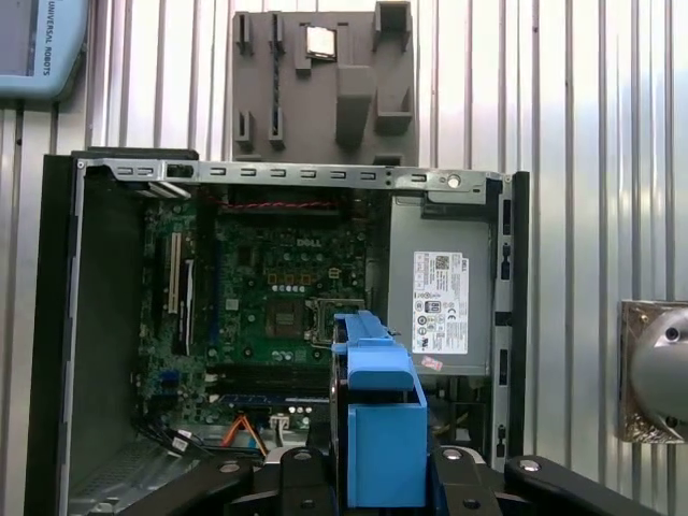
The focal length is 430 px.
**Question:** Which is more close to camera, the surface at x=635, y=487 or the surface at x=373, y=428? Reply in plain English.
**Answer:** Closer: the surface at x=373, y=428

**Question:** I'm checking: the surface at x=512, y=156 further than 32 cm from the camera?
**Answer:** Yes

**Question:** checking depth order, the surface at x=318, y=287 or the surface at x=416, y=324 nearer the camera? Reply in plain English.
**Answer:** The surface at x=416, y=324, I think.

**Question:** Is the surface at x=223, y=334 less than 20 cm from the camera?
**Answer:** No

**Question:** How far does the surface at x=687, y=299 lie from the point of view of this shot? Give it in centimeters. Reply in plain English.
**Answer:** Close to 49.2 cm.

